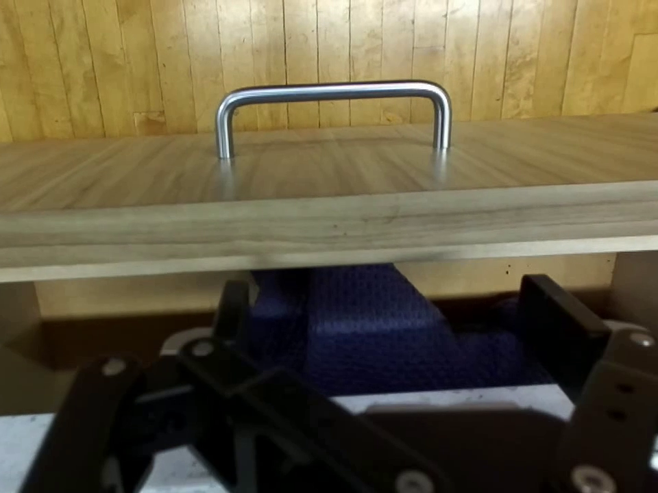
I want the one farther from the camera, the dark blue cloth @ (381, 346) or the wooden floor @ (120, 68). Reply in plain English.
In terms of distance to the camera, between the dark blue cloth @ (381, 346) and the wooden floor @ (120, 68) the larger belongs to the wooden floor.

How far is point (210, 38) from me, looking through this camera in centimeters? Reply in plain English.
Relative to the camera, point (210, 38) sits at a depth of 90.1 cm.

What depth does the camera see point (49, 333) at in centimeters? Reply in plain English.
The camera sees point (49, 333) at a depth of 29.0 cm.

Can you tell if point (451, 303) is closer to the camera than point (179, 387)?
no

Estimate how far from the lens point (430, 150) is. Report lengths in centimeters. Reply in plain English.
Along the camera's viewing axis, point (430, 150) is 24.3 cm out.

